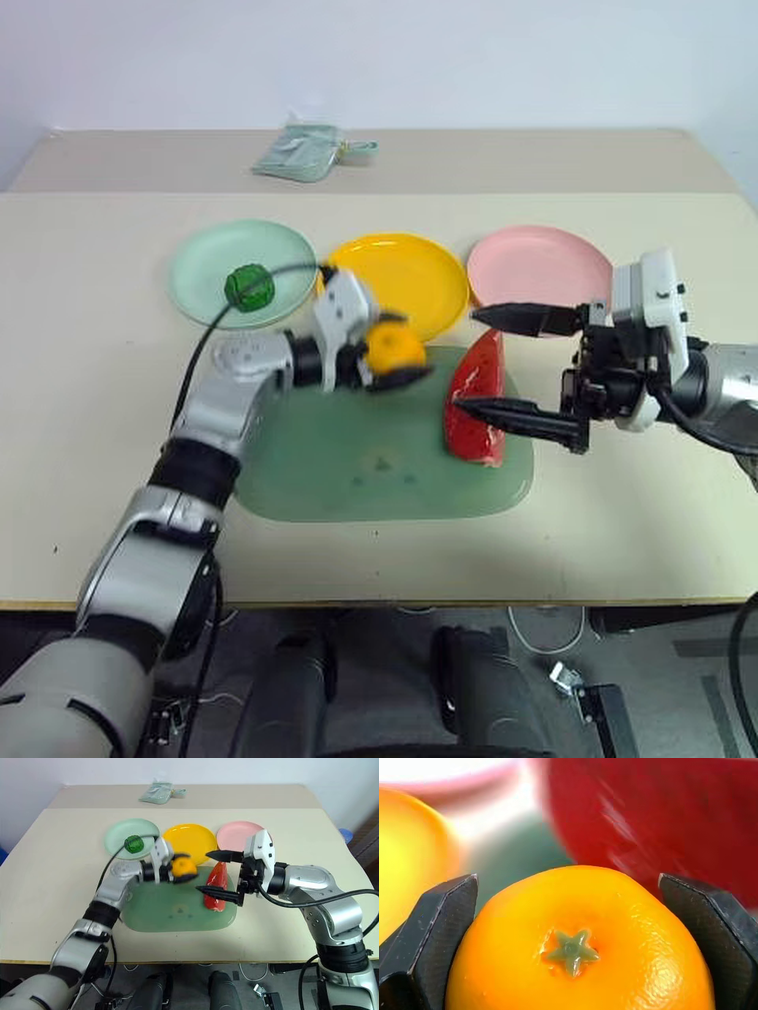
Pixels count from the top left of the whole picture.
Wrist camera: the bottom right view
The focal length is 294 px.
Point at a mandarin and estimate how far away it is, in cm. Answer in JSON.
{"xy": [579, 957], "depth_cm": 6.8}
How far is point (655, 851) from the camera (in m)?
0.141
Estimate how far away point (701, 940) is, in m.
0.073
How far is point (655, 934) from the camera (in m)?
0.069
